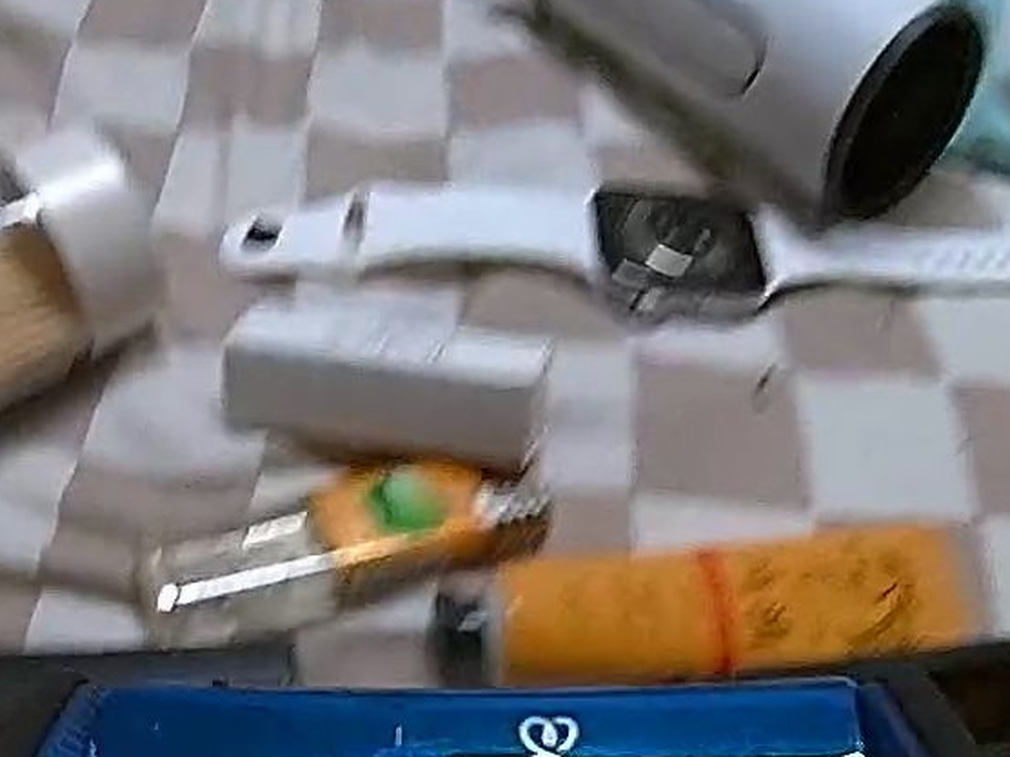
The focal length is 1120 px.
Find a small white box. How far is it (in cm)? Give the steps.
Position in the image: (375, 380)
Endpoints: (225, 355), (545, 399)
Apparent span = √((545 - 225)² + (399 - 355)²) = 323 px
Actual span ≈ 6.6 cm
Depth = focal length × actual span / apparent span = 1120 × 6.6 / 323 = 22.9 cm
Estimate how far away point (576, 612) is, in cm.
19.7
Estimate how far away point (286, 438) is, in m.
0.23
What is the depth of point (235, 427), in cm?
23.3
